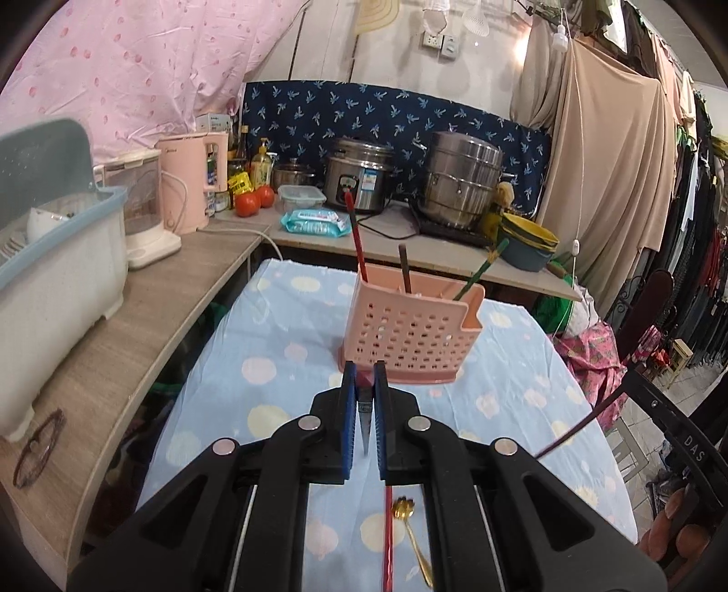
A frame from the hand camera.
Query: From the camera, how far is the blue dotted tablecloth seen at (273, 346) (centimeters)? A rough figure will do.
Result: approximately 40 cm
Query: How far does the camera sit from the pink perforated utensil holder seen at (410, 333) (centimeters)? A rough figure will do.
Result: approximately 35 cm
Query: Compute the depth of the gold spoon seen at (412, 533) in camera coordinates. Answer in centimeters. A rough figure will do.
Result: approximately 21 cm
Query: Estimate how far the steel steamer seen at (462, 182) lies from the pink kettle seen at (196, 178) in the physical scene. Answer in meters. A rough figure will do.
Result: approximately 0.77 m
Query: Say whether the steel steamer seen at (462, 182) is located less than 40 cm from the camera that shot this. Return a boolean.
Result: false
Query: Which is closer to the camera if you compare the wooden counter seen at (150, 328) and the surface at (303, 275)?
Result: the wooden counter seen at (150, 328)
